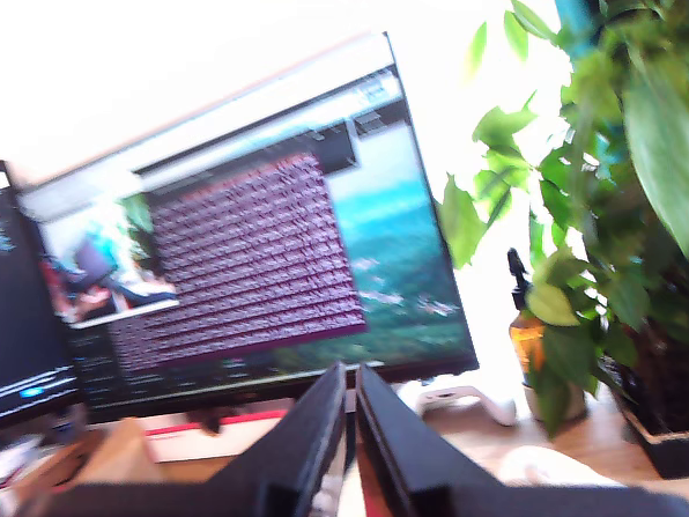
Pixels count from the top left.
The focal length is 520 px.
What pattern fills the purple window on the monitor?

rows of light text-like marks

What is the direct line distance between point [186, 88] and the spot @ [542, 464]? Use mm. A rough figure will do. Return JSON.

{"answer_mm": 540}

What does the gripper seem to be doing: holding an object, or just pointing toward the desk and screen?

pointing toward the desk and screen

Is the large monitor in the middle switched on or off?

switched on

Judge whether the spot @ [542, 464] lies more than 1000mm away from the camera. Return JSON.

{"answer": false}

